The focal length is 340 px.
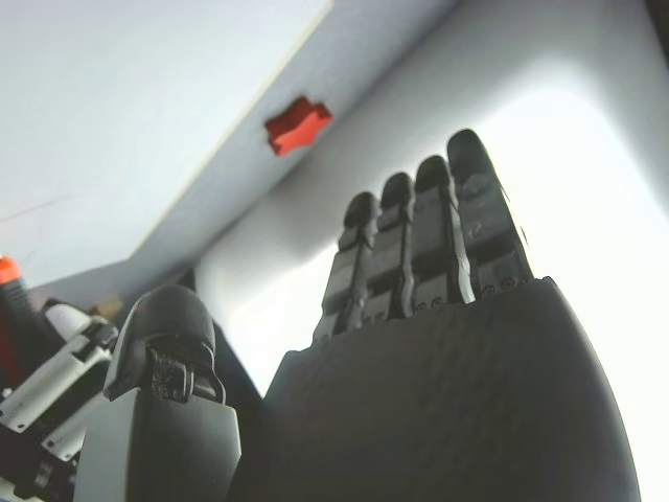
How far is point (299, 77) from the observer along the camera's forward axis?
0.241 metres

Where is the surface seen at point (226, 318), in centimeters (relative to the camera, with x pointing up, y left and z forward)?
(-7.3, 18.8, 49.2)

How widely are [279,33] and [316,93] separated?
0.307 feet

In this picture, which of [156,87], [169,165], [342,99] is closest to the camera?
[156,87]

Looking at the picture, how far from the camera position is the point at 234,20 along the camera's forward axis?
0.156 meters

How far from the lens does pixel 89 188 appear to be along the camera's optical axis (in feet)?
0.656

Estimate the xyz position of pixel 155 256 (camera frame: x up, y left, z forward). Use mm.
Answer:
(12, 232, 395)

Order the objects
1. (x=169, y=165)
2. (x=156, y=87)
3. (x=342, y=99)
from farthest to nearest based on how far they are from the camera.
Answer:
(x=342, y=99) > (x=169, y=165) > (x=156, y=87)

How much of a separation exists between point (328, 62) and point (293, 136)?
0.064 m

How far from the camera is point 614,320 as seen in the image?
0.320 metres

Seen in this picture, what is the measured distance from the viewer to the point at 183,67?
0.162 meters

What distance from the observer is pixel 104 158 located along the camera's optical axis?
184 millimetres

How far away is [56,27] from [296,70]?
0.475 ft

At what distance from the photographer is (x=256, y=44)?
7.12 inches

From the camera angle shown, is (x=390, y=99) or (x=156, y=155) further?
(x=390, y=99)

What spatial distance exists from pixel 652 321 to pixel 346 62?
0.347 metres

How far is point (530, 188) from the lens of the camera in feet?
1.038

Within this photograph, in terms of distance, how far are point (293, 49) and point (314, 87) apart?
2.46 inches

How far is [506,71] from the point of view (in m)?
0.295

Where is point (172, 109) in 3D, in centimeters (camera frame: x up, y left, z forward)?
(8.5, 9.9, 18.4)

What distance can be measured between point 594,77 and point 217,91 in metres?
0.288

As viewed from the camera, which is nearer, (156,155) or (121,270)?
(156,155)

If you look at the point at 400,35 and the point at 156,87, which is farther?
the point at 400,35
